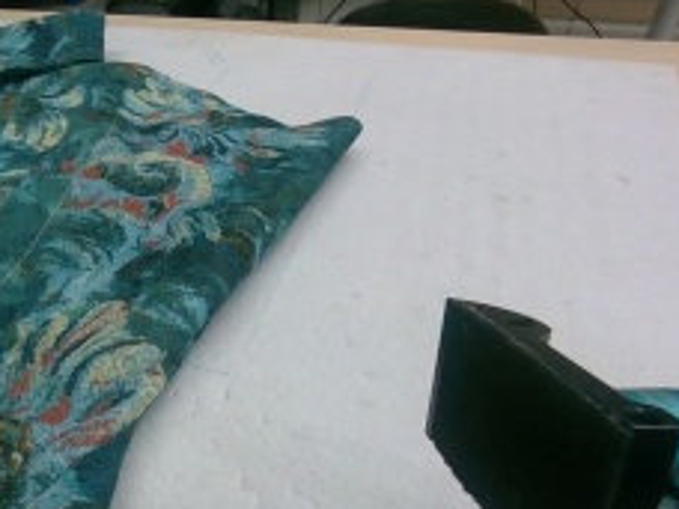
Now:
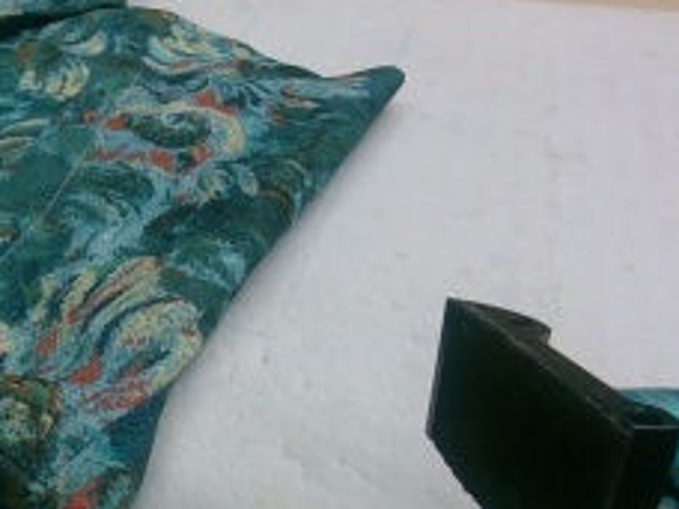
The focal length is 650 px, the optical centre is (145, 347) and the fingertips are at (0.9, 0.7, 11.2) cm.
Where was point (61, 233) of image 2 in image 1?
[37, 279]
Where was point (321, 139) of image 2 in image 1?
[281, 187]
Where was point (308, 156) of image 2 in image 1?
[268, 203]
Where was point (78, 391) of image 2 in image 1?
[48, 430]
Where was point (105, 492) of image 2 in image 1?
out of view
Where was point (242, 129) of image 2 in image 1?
[209, 177]
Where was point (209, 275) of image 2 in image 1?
[172, 318]
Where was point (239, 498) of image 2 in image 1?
out of view
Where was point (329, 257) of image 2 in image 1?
[288, 298]
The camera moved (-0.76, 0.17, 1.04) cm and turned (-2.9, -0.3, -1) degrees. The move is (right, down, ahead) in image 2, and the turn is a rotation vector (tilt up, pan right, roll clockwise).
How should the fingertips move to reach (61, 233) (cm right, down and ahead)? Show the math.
Match in image 1: (37, 279)
Lens distortion: small
Without the rotation = (37, 279) rotated by (2.9, 0.3, 1) degrees = (41, 244)
Disparity in x = 41 - 61 = -20 px
Pixels from centre = 41 - 145 = -104 px
Depth = (focal length · move right - pixels from centre · move ahead) / disparity = (650 · (-0.76) - (-104) · 1.04) / (-20) = (-494 - (-108.16)) / (-20) = -385.84 / (-20) = 19.3 cm
Right of the camera = (x - centre x) · depth / focal length = (61 - 145) · 19.3 / 650 = -2.5 cm
Down from the camera = (y - centre y) · depth / focal length = (233 - 347) · 19.3 / 650 = -3.4 cm
Offset = (right, down, depth) - fingertips = (-2.5, -3.4, 19.3) - (0.9, 0.7, 11.2) = (-3.4, -4.1, 8.1) cm
Would the fingertips close on that exact spot? no
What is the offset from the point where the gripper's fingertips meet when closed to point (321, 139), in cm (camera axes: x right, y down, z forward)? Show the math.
Match in image 1: (281, 187)
Lens distortion: small
Without the rotation = (281, 187) rotated by (2.9, 0.3, 1) degrees = (290, 154)
Disparity in x = 290 - 321 = -31 px
Pixels from centre = 290 - 145 = 145 px
Depth = (focal length · move right - pixels from centre · move ahead) / disparity = (650 · (-0.76) - 145 · 1.04) / (-31) = (-494 - 150.8) / (-31) = -644.8 / (-31) = 20.8 cm
Right of the camera = (x - centre x) · depth / focal length = (321 - 145) · 20.8 / 650 = 5.6 cm
Down from the camera = (y - centre y) · depth / focal length = (139 - 347) · 20.8 / 650 = -6.7 cm
Offset = (right, down, depth) - fingertips = (5.6, -6.7, 20.8) - (0.9, 0.7, 11.2) = (4.7, -7.4, 9.6) cm
Would the fingertips close on that exact spot? no
